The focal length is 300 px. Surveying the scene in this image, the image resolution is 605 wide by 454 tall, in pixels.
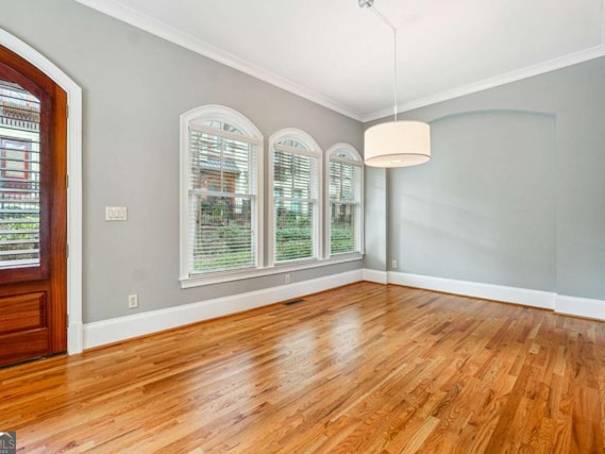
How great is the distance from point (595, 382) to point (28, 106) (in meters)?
4.76

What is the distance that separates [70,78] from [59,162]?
28.7 inches

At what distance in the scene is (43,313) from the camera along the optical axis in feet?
7.75

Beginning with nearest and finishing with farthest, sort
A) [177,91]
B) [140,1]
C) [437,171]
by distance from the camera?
[140,1] < [177,91] < [437,171]

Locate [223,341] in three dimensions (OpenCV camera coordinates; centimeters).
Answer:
(-76, 110, 281)

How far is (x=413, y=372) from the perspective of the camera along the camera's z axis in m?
2.33

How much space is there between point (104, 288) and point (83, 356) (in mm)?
574

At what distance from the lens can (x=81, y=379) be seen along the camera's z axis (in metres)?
2.09

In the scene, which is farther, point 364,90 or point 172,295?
point 364,90

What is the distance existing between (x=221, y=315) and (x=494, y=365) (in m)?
2.70

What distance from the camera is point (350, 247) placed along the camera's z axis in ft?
18.1

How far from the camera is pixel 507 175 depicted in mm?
4327

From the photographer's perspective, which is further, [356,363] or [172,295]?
[172,295]

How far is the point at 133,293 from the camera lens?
281cm

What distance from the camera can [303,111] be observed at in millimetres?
4510

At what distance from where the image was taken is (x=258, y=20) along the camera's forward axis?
2.88 meters

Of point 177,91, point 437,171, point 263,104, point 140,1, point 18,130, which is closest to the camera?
point 18,130

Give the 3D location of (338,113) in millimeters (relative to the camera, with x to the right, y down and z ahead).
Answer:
(606, -1953, 5143)

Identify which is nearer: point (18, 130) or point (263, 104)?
point (18, 130)

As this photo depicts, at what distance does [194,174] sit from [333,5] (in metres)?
2.12

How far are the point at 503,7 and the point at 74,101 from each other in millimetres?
3901

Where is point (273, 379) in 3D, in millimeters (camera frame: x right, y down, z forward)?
(-216, 1118, 2177)

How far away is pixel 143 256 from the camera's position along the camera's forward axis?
2865 millimetres
